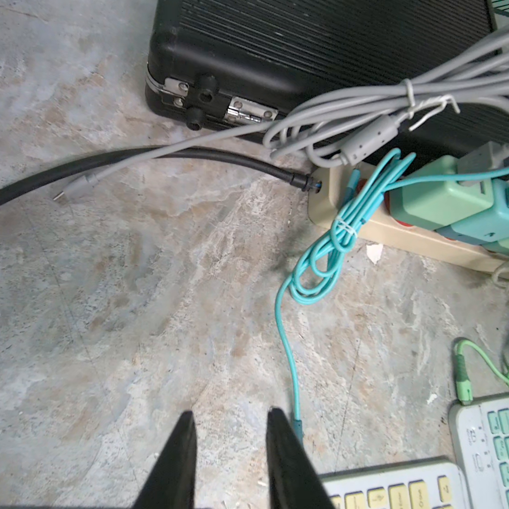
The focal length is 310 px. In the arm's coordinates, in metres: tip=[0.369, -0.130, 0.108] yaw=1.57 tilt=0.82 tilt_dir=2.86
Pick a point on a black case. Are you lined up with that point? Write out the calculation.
Black case: pixel (270, 34)
Where the gripper would land if it went straight down: (185, 385)
Gap right in the picture ≈ 0.035 m
Gap up in the picture ≈ 0.196 m
Picture right, in the arm's axes = (cos(yaw), sin(yaw)) = (cos(1.57), sin(1.57)) = (0.001, 1.000)
Picture up, in the arm's axes = (-sin(yaw), cos(yaw)) = (-1.000, 0.001)
Move = gap right × picture right + gap up × picture up = 0.035 × (0.001, 1.000) + 0.196 × (-1.000, 0.001) = (-0.196, 0.035) m
Goal = tip + move = (0.369, -0.130) + (-0.196, 0.035) = (0.173, -0.095) m
Distance to move = √((-0.196)² + 0.035²) = 0.199 m
Lined up (within 0.02 m)? 0.199 ≥ 0.02, so no
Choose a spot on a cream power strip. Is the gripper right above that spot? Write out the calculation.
Cream power strip: pixel (416, 240)
Where the gripper would land if it went straight down: (185, 385)
Gap right in the picture ≈ 0.178 m
Gap up in the picture ≈ 0.096 m
Picture right, in the arm's axes = (cos(yaw), sin(yaw)) = (cos(1.57), sin(1.57)) = (0.001, 1.000)
Picture up, in the arm's axes = (-sin(yaw), cos(yaw)) = (-1.000, 0.001)
Move = gap right × picture right + gap up × picture up = 0.178 × (0.001, 1.000) + 0.096 × (-1.000, 0.001) = (-0.096, 0.178) m
Goal = tip + move = (0.369, -0.130) + (-0.096, 0.178) = (0.273, 0.048) m
Distance to move = √((-0.096)² + 0.178²) = 0.202 m
Lined up (within 0.02 m)? 0.202 ≥ 0.02, so no
